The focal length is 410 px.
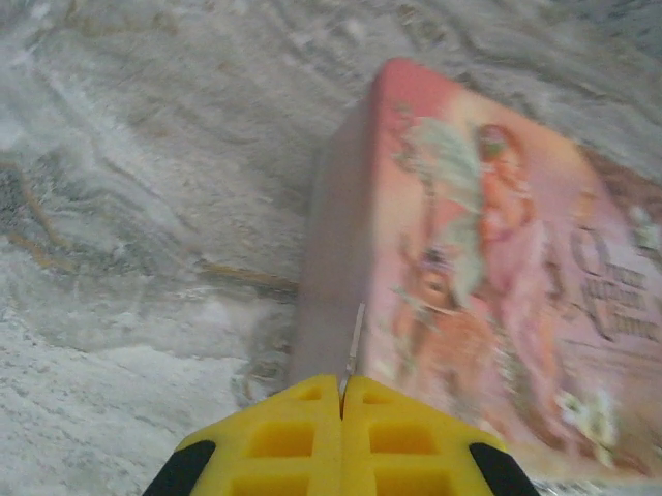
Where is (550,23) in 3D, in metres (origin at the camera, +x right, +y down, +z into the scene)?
(0.240, -0.252, 0.448)

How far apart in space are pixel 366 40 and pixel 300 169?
134mm

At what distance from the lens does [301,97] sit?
26.8cm

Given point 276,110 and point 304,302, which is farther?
point 276,110

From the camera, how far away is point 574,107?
0.42 metres

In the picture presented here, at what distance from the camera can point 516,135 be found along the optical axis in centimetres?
21.4

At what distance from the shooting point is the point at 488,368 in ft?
0.53

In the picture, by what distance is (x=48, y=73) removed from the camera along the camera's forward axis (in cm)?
20.4

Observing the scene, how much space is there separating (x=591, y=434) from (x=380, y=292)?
0.389 feet

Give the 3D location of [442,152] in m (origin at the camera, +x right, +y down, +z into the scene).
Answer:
(0.048, -0.044, 0.184)

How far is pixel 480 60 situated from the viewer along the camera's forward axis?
1.208ft

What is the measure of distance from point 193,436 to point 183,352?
0.14 metres

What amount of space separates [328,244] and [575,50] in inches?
17.25

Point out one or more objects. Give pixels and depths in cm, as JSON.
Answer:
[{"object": "key", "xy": [354, 341], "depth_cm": 14.7}]

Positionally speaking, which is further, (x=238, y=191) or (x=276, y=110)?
(x=276, y=110)

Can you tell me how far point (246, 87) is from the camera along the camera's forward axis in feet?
0.83

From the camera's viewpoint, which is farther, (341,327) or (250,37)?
(250,37)

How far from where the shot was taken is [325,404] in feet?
0.25
